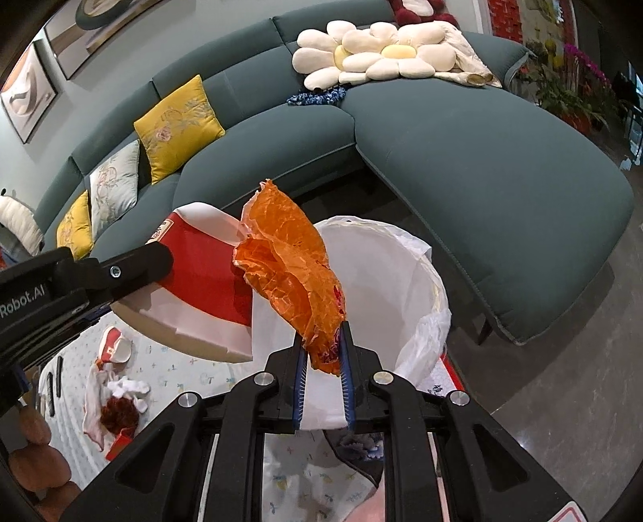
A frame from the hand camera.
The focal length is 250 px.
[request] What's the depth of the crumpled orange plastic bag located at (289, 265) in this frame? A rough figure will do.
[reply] 108 millimetres
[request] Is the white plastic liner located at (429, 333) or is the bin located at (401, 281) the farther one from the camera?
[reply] The bin
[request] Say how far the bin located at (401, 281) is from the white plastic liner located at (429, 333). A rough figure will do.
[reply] 130 millimetres
